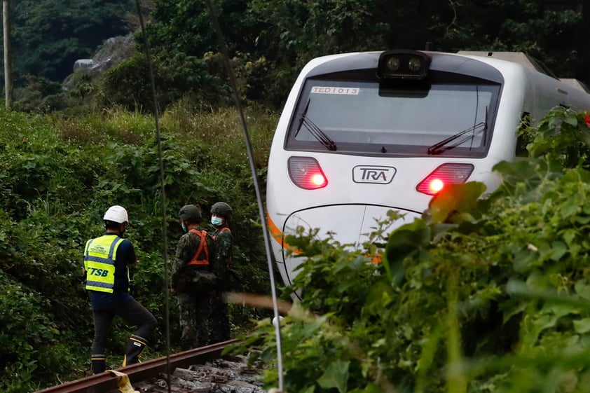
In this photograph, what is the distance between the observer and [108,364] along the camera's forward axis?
63.7 feet

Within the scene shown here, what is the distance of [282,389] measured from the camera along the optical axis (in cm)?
471

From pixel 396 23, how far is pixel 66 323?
2989 cm

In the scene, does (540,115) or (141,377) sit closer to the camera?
(141,377)

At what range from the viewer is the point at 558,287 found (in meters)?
4.94

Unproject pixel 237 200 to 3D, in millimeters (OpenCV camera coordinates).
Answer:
(-880, 64, 30609)

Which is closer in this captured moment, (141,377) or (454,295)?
(454,295)

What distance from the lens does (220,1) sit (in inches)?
2287

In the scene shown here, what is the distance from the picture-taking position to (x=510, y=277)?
5.23 meters

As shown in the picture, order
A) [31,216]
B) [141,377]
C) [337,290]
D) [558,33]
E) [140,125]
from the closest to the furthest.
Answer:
[337,290] → [141,377] → [31,216] → [140,125] → [558,33]

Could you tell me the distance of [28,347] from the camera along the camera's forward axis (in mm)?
17312

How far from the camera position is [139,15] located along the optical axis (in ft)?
16.8

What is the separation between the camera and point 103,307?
1691cm

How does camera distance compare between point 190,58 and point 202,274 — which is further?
point 190,58

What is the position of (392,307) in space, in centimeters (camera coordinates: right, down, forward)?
(27, 31, 556)

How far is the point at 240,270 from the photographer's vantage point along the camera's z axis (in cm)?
2702

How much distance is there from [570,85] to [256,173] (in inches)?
752

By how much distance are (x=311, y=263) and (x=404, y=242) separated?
44.2 inches

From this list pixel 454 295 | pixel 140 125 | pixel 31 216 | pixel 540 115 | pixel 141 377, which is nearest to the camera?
pixel 454 295

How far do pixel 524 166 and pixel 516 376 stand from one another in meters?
2.71

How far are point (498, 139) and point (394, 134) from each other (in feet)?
3.06

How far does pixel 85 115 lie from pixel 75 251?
647 inches

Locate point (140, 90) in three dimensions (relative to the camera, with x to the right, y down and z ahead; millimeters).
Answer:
(-3529, -2417, 45937)
